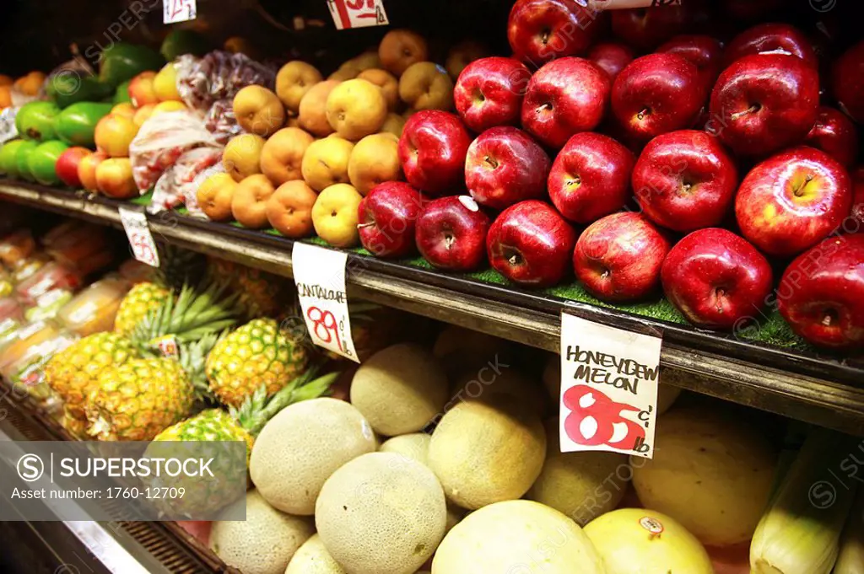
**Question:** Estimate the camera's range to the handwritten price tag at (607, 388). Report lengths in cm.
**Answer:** 49.5 cm.

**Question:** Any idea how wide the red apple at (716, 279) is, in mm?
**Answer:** 68 mm.

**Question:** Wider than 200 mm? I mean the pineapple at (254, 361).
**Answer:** No.

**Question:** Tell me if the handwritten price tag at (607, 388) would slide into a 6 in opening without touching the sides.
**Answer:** Yes.

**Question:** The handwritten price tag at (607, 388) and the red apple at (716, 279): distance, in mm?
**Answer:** 110 mm.

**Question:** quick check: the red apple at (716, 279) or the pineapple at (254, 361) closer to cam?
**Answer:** The red apple.

